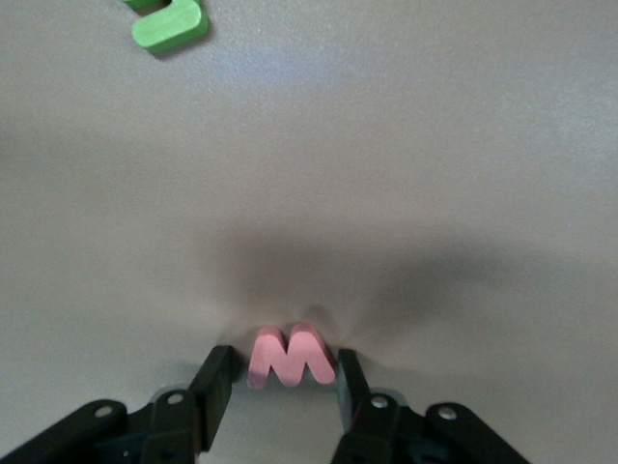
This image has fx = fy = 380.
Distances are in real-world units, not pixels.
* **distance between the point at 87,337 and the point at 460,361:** 15.5 cm
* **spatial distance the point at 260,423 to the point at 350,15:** 16.4 cm
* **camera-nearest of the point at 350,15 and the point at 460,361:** the point at 350,15
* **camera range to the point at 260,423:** 16.1 cm
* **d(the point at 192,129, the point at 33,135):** 6.0 cm
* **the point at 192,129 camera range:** 13.5 cm
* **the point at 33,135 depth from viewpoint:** 13.7 cm
